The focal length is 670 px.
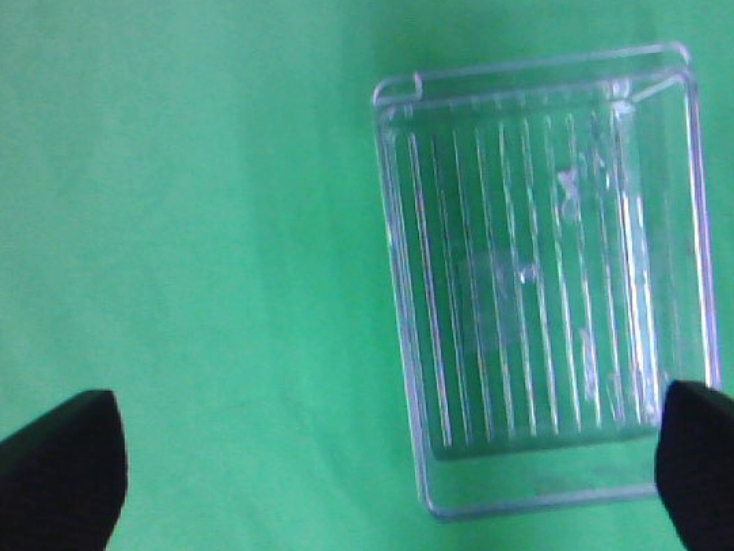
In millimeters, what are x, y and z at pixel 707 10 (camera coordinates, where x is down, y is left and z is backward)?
(-129, -166, -319)

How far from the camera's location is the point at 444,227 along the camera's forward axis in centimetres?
33.1

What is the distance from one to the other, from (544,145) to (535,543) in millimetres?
203

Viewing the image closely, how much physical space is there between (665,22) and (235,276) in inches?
9.62

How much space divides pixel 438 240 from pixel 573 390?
10.2 cm

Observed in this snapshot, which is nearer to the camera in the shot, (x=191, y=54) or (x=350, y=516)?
(x=191, y=54)

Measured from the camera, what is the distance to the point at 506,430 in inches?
13.44

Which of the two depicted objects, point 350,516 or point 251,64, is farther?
point 350,516

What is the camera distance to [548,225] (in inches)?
13.00

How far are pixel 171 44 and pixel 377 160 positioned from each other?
11.3 cm

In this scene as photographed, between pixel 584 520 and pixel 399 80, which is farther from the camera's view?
pixel 584 520

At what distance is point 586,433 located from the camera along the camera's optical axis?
0.341 m

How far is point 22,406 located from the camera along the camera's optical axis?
0.343 meters

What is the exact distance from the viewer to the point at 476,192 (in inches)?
12.97

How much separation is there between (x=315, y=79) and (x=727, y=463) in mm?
269

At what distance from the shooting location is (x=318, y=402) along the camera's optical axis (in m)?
0.342

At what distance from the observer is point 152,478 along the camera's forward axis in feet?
1.137

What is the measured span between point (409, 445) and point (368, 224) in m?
0.114

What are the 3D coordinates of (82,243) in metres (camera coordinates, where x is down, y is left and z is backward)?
(-0.016, 0.139, -0.335)

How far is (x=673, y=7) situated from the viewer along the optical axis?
319 mm

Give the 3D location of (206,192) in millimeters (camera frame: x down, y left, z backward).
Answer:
(-41, 79, -332)
